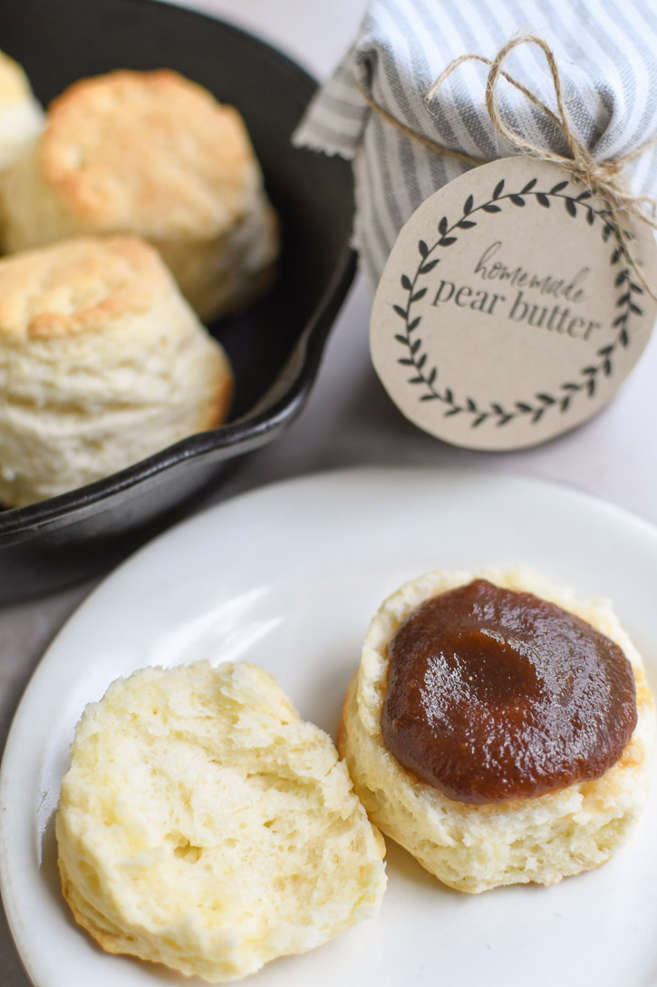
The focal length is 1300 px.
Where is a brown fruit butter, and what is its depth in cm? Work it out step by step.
Position in the image: (503, 696)
Edges: (389, 680), (635, 714)
Apparent span = √((635 − 389)² + (714 − 680)²) = 248 px
Actual span ≈ 4.7 cm
Depth = focal length × actual span / apparent span = 1300 × 4.7 / 248 = 24.6 cm
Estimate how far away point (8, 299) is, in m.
0.286
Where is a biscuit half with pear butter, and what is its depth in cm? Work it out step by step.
Position in the image: (498, 728)
Edges: (410, 583), (584, 867)
Apparent span = √((584 − 410)² + (867 − 583)²) = 333 px
Actual span ≈ 6.3 cm
Depth = focal length × actual span / apparent span = 1300 × 6.3 / 333 = 24.6 cm
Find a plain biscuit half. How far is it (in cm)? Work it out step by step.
Position in the image: (210, 825)
Edges: (77, 728), (349, 926)
Apparent span = √((349 − 77)² + (926 − 728)²) = 336 px
Actual span ≈ 6.2 cm
Depth = focal length × actual span / apparent span = 1300 × 6.2 / 336 = 24.0 cm
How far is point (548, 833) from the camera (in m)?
0.241
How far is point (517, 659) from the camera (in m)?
0.246
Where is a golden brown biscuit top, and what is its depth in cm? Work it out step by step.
Position in the image: (149, 156)
Edges: (44, 132), (257, 181)
Apparent span = √((257 − 44)² + (181 − 132)²) = 219 px
Actual span ≈ 5.5 cm
Depth = focal length × actual span / apparent span = 1300 × 5.5 / 219 = 32.6 cm
